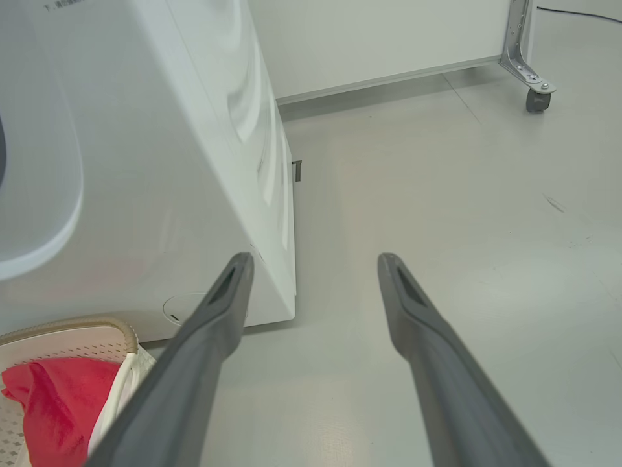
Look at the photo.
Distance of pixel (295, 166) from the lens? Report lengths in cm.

78.2 centimeters

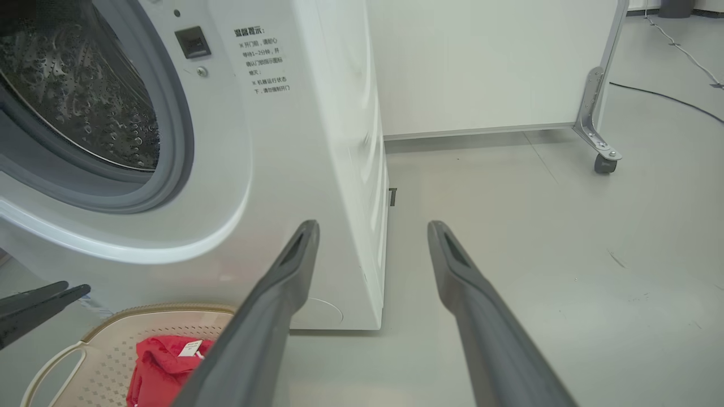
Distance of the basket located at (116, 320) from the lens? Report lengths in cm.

41.8 centimeters

